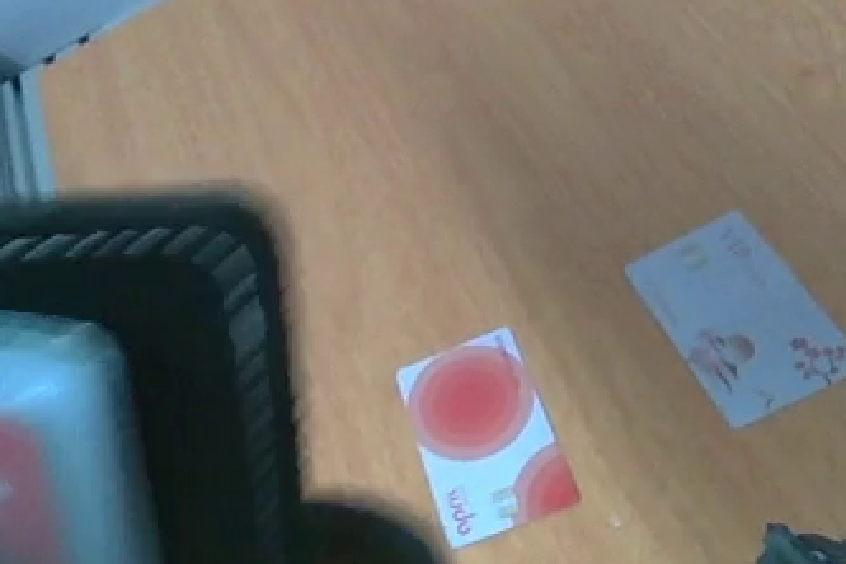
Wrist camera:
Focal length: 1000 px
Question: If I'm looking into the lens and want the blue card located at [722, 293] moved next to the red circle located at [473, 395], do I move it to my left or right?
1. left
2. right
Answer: 2

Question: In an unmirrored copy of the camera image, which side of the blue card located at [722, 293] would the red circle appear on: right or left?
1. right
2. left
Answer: 2

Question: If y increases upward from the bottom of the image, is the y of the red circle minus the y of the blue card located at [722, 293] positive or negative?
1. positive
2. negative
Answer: 2

